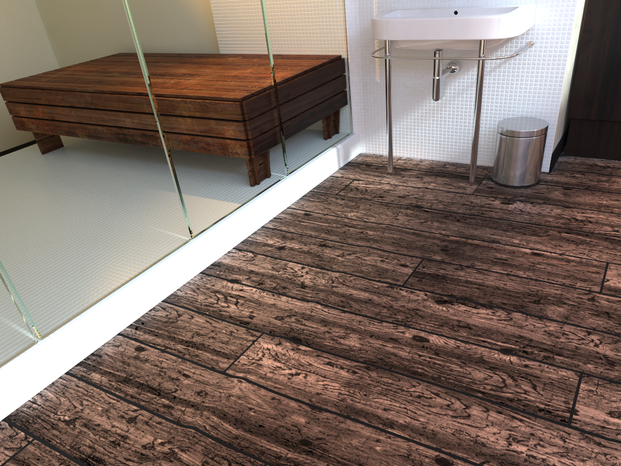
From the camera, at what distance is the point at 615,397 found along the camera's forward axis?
1.39 metres

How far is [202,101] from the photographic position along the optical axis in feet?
6.40

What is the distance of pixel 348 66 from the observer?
9.31 feet

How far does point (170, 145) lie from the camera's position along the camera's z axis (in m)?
1.86

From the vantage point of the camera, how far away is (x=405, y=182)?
2.68m

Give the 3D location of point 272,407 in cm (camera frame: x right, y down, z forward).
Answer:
(-10, 42, 147)

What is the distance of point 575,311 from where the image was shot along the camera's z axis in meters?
1.69

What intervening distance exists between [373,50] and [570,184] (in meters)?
1.18

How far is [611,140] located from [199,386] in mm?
2318

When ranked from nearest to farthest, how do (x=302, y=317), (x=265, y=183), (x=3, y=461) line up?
1. (x=3, y=461)
2. (x=302, y=317)
3. (x=265, y=183)

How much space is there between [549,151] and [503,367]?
1474 millimetres

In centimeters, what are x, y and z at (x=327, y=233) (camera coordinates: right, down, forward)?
(7, -9, 228)

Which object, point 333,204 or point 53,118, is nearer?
point 53,118

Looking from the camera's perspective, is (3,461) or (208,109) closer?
(3,461)

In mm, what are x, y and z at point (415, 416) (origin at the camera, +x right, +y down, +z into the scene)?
(273, 420, 1394)

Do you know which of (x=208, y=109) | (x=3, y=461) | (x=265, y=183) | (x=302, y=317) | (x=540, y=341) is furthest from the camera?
(x=265, y=183)

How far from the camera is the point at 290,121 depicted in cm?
247

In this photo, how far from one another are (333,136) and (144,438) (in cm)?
190

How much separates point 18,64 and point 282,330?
3.44 feet

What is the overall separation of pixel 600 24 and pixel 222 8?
170 centimetres

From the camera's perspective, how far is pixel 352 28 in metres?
2.75

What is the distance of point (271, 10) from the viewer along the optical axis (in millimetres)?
2200

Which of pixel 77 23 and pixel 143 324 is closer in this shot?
pixel 77 23
